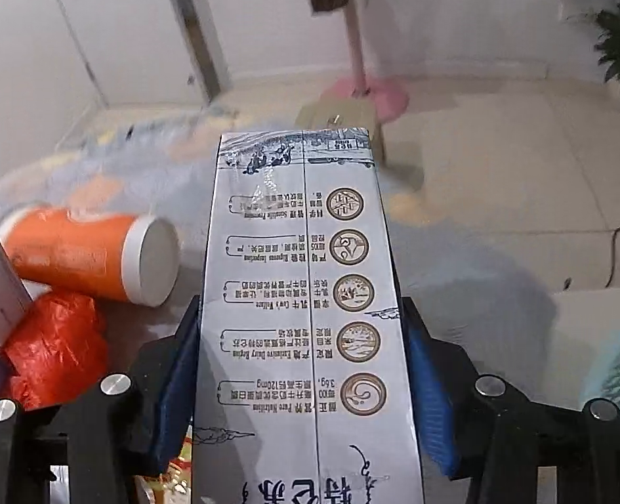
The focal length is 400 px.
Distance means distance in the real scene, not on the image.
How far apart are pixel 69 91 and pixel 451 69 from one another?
1.910 metres

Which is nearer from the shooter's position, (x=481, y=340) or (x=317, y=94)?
(x=481, y=340)

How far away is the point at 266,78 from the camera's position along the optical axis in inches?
68.98

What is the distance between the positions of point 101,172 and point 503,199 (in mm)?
1137

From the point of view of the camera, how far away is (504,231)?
1.075m

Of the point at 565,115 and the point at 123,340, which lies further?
the point at 565,115

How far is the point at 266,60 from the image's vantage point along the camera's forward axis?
5.508 feet

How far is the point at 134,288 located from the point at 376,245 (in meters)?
0.145

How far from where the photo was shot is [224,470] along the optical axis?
0.259 ft

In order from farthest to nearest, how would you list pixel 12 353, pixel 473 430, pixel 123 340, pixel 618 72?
pixel 618 72, pixel 123 340, pixel 12 353, pixel 473 430

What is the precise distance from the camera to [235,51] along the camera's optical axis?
165.4 cm

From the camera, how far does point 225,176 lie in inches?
4.73

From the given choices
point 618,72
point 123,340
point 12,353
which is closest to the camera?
point 12,353

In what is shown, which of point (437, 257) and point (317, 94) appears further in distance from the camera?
point (317, 94)

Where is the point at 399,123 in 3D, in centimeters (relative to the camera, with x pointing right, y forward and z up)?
(33.8, 144.3, 47.9)

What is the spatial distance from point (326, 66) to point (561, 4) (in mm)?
1092

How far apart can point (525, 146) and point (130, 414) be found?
1483 mm

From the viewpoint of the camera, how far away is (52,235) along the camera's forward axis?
197mm

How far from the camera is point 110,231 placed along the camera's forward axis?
0.199m

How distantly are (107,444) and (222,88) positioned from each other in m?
1.993

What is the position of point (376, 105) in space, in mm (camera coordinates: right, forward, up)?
(263, 1490, 566)

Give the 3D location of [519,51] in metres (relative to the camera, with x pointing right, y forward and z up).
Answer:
(0.910, 1.416, 0.836)

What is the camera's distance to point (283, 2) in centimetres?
143.5
